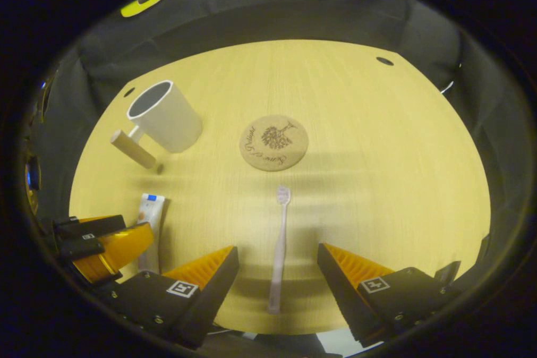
Width-wise, the round cork coaster located at <274, 141> comes in at 10 cm.
The range from the camera to the cup located at <161, 114> is 16 cm.
Along the camera's viewing axis, the round cork coaster located at <274, 141> is 24 cm out.
